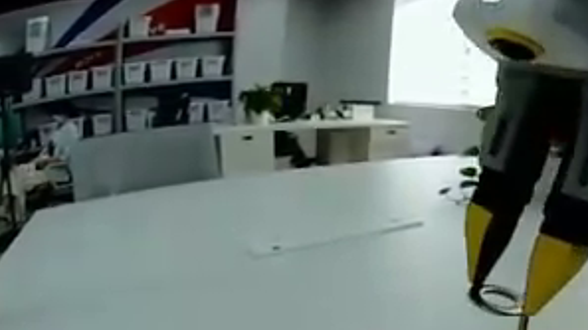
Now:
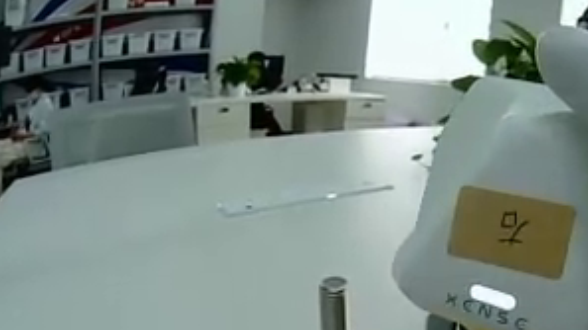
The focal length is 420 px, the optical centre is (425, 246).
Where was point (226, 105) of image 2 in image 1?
[250, 133]
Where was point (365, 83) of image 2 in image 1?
[388, 110]
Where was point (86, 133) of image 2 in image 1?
[109, 162]
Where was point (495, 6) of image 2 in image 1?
hidden
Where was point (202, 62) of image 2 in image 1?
[225, 89]
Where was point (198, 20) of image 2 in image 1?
[220, 48]
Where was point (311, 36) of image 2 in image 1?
[333, 63]
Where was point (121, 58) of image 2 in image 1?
[144, 85]
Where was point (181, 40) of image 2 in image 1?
[202, 67]
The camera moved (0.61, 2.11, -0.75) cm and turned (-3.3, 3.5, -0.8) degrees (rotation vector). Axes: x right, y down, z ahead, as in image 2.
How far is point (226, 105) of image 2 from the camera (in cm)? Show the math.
Match in image 1: (250, 133)
Lens distortion: too large to triangulate
Depth ≈ 264.2 cm
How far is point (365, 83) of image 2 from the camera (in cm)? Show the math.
Match in image 1: (388, 110)
Lens distortion: too large to triangulate
Depth ≈ 430.6 cm
